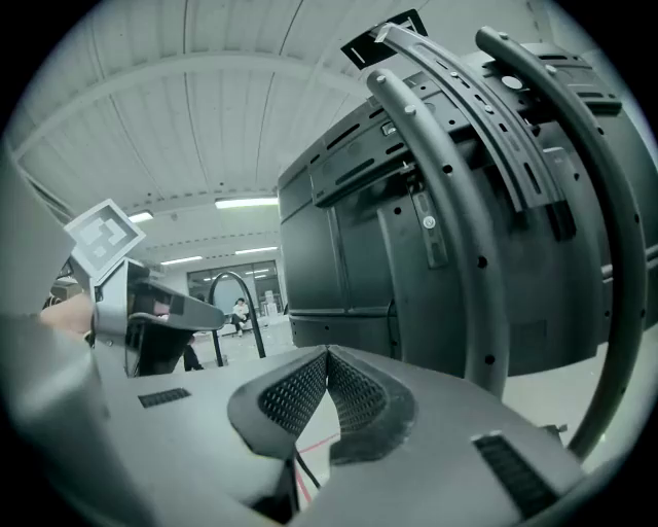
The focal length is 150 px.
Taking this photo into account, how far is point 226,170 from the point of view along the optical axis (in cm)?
173.4

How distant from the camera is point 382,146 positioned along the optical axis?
0.202 metres

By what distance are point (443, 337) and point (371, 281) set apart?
0.544 ft

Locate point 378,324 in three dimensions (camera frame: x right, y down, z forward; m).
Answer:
(0.099, 0.114, 0.291)

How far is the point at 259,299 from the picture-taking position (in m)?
4.207

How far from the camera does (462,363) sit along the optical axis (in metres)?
0.168

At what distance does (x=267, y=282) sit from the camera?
4.272m

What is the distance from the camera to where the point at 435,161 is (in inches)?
4.88

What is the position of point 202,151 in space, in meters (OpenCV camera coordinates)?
(-1.512, -1.379, 1.287)

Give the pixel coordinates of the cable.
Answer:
(307,471)

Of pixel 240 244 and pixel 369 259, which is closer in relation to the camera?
pixel 369 259

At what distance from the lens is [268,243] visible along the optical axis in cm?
432.0

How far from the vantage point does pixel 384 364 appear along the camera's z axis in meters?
0.075

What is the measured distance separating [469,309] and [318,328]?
0.337m

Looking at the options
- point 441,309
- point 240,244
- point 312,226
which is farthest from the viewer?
point 240,244

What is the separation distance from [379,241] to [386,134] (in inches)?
7.54

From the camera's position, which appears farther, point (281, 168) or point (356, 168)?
point (281, 168)

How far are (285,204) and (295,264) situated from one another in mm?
238
